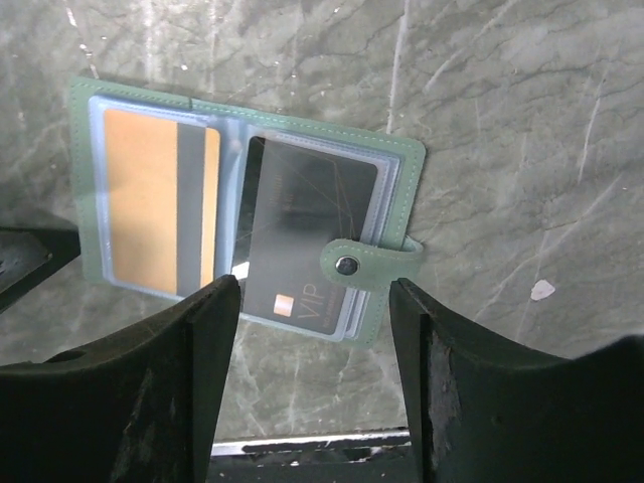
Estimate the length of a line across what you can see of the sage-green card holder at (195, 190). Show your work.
True size ≈ 17.6 cm
Edges: (72, 182), (421, 250)
Apparent size = √((421 − 72)² + (250 − 182)²) = 356 px
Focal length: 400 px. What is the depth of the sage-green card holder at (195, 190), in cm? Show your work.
Depth = focal length × true size ÷ apparent size = 400 × 17.6 ÷ 356 = 19.8 cm
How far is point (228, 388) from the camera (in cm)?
23.0
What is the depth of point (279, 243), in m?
0.19
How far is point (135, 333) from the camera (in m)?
0.09
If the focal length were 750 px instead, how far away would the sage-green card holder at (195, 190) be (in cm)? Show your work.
Depth = focal length × true size ÷ apparent size = 750 × 17.6 ÷ 356 = 37.1 cm
